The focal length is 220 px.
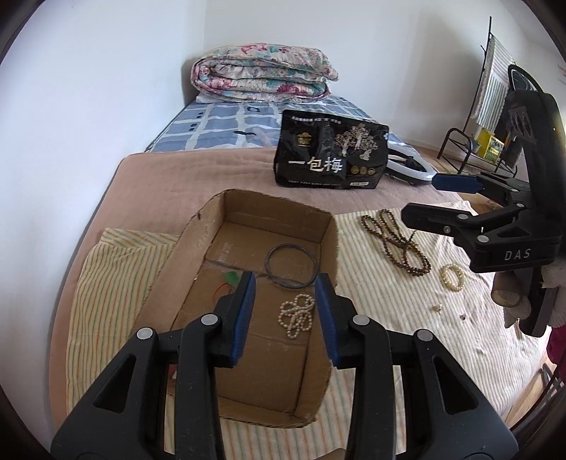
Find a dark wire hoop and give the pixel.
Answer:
(291,264)

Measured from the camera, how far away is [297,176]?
1.376ft

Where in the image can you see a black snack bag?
(331, 156)

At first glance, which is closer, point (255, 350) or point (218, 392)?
point (218, 392)

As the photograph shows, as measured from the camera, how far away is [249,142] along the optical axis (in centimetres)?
58.3

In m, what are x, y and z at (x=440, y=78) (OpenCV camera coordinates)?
(1.450, -1.343, 1.278)

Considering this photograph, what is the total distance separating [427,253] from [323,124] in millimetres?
308

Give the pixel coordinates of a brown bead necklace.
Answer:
(396, 241)

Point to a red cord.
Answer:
(232, 278)

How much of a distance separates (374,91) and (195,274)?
1.824 metres

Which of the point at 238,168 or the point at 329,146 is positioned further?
the point at 238,168

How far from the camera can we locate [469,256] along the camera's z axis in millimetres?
82

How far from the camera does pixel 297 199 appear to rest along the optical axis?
0.406m

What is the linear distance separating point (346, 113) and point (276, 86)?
15.58 inches

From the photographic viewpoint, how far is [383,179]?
0.508 meters

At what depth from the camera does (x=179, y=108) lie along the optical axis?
83.4 cm

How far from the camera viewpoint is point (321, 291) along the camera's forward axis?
0.097 metres

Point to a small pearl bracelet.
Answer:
(453,278)

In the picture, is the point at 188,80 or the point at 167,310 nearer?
the point at 167,310

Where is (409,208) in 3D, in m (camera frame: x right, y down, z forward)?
(0.086, -0.010, 0.132)

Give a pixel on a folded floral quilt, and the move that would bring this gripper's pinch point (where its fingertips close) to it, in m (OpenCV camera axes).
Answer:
(262,74), offset (-0.105, -0.758, 0.755)

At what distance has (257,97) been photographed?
0.959 m

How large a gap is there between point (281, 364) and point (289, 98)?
3.698ft
